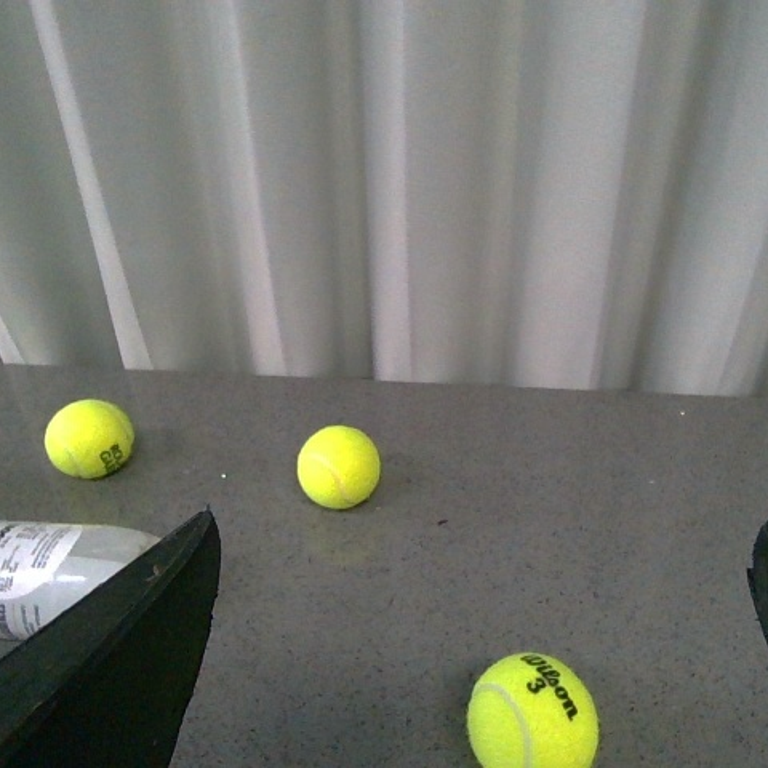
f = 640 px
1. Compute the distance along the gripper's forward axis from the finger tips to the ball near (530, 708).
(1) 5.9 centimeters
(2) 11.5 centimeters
2
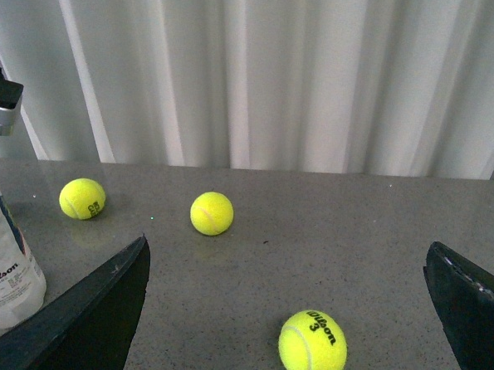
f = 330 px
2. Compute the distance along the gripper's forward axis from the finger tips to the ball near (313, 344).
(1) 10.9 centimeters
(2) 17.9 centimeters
1
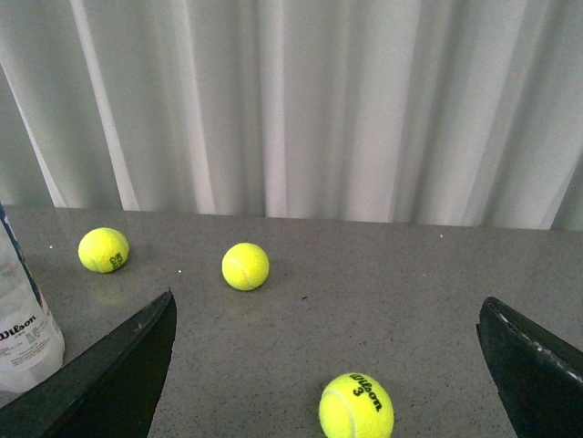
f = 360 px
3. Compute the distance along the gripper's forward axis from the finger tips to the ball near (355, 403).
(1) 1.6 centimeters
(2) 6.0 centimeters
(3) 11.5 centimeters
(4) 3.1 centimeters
3
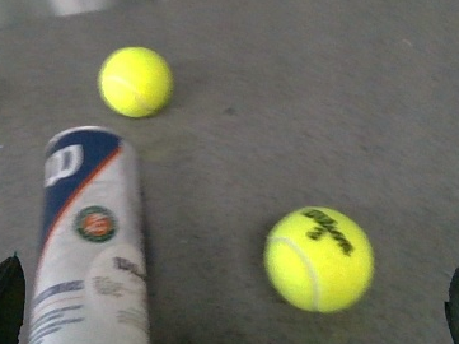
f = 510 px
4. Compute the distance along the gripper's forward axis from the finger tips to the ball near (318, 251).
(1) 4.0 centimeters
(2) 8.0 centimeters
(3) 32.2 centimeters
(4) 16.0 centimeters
4
